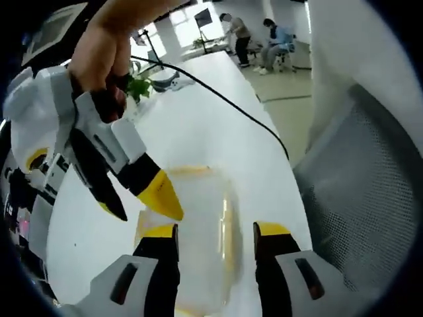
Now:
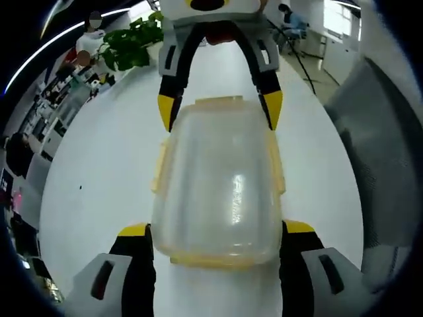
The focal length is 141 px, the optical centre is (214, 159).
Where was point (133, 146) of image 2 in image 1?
[104, 224]
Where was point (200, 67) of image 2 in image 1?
[161, 128]
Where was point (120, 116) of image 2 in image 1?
hidden
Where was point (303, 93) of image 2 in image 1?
[267, 155]
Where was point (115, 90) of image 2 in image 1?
hidden
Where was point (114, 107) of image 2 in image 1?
hidden
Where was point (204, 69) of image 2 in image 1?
[164, 132]
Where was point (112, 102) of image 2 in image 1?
hidden
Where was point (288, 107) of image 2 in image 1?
[237, 190]
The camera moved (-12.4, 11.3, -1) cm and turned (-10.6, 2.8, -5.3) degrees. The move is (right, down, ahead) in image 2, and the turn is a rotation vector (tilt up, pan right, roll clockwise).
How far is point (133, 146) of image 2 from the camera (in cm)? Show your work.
Same point in image 1: (104, 224)
Lens distortion: too large to triangulate
Estimated depth ~ 25.1 cm
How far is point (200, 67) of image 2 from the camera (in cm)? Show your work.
Same point in image 1: (161, 128)
Lens distortion: too large to triangulate
Estimated depth ~ 38.4 cm
